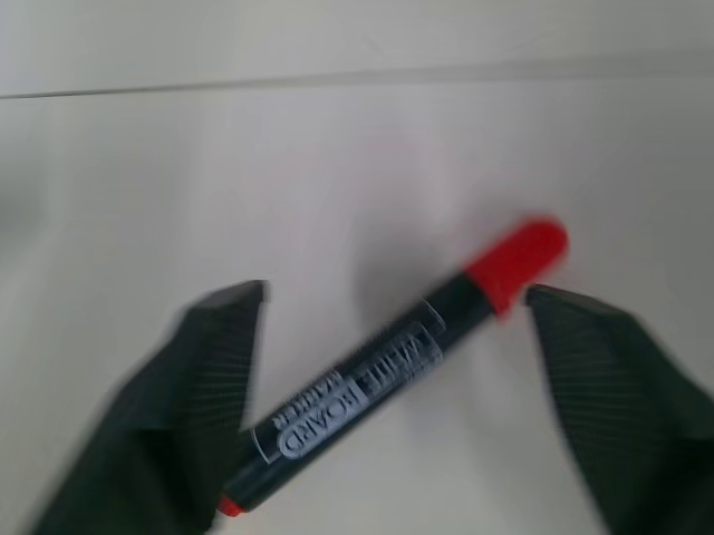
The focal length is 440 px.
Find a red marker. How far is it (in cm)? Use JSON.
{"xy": [391, 371], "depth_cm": 11.4}
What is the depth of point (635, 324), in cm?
7.3
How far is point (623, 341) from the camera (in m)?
0.070
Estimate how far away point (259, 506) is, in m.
0.123
